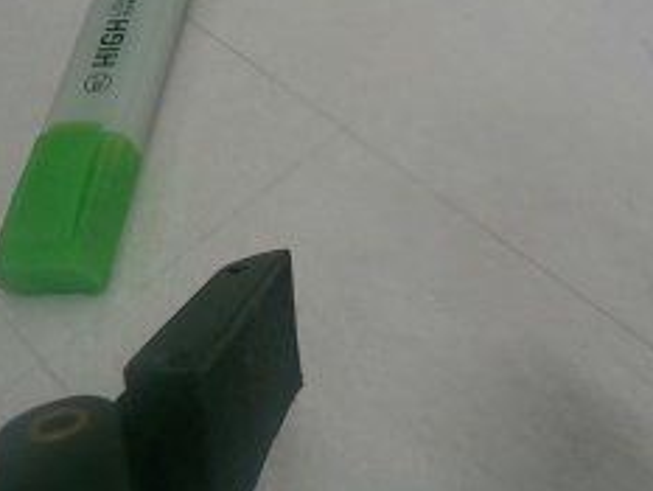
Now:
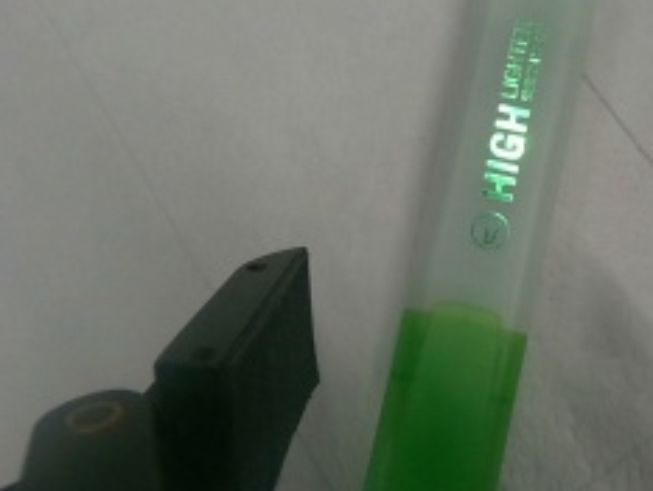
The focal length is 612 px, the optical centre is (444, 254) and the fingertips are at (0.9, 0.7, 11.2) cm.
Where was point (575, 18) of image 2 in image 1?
out of view
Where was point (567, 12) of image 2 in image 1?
out of view
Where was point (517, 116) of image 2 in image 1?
[119, 26]
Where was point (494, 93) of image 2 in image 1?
[104, 18]
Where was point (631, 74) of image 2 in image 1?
[227, 16]
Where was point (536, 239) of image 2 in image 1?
[140, 88]
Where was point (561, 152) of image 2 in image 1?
[170, 57]
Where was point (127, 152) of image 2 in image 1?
out of view
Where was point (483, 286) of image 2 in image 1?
[91, 111]
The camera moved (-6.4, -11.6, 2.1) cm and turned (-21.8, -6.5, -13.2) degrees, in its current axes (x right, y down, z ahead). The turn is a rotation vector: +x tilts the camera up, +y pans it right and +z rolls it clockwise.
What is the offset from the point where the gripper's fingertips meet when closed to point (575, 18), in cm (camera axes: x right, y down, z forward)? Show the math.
Same point in image 1: out of view, so can't triangulate
Estimated depth ~ 12.4 cm
Right of the camera = (x - centre x) * depth / focal length = (575 - 444) * 12.4 / 612 = 2.7 cm
Down from the camera = (y - centre y) * depth / focal length = (18 - 254) * 12.4 / 612 = -4.8 cm
Offset = (right, down, depth) - fingertips = (2.7, -4.8, 12.4) - (0.9, 0.7, 11.2) = (1.8, -5.5, 1.2) cm
Between the fingers? no
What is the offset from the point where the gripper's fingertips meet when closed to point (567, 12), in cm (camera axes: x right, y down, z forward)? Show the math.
Same point in image 1: out of view, so can't triangulate
Estimated depth ~ 12.3 cm
Right of the camera = (x - centre x) * depth / focal length = (567 - 444) * 12.3 / 612 = 2.5 cm
Down from the camera = (y - centre y) * depth / focal length = (12 - 254) * 12.3 / 612 = -4.9 cm
Offset = (right, down, depth) - fingertips = (2.5, -4.9, 12.3) - (0.9, 0.7, 11.2) = (1.6, -5.6, 1.1) cm
Between the fingers? no
